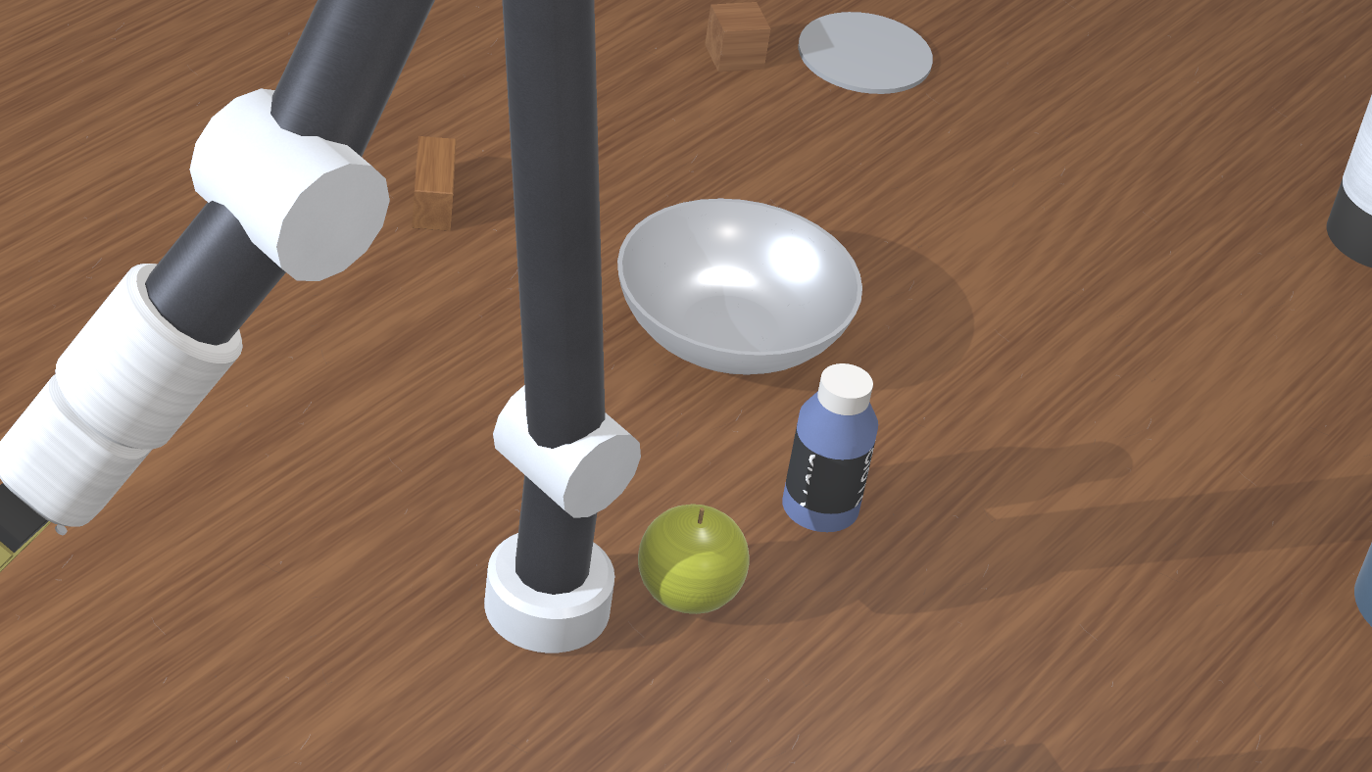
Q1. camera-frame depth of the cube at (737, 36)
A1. About 1.89 meters.

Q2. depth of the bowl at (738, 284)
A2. About 1.72 meters.

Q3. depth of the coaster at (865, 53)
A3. About 1.94 meters.

